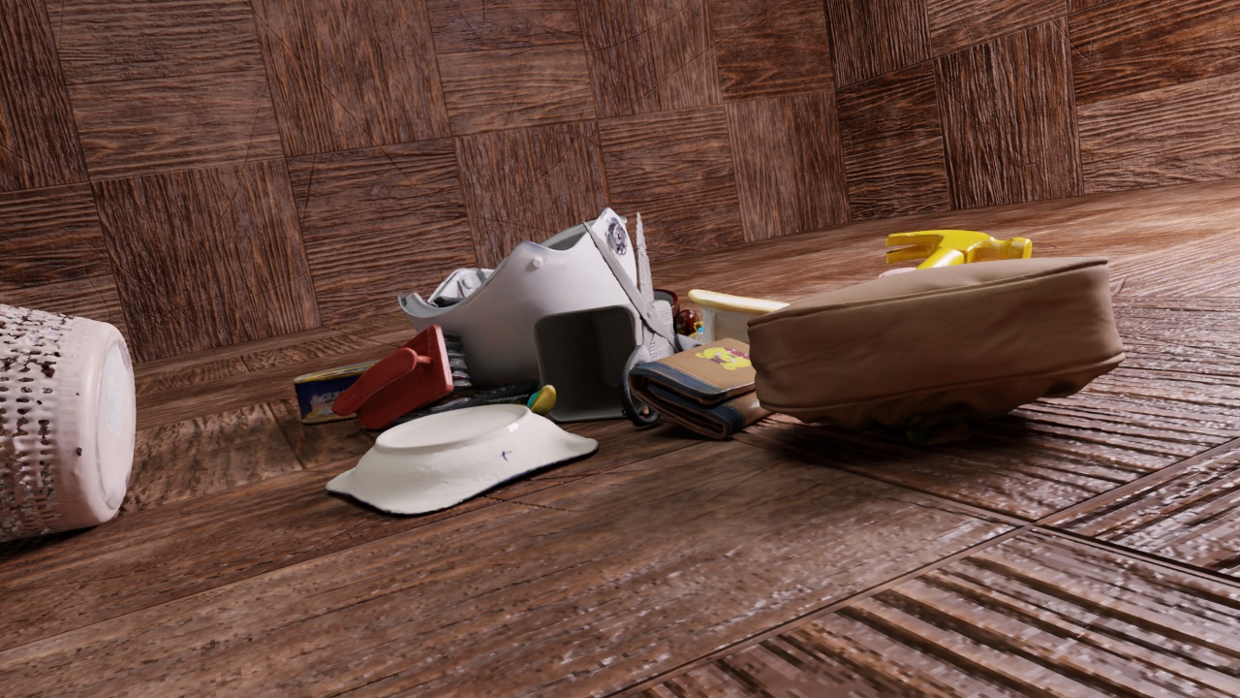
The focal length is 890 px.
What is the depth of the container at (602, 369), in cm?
76.2
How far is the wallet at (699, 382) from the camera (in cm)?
64.7
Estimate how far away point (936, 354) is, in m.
0.488
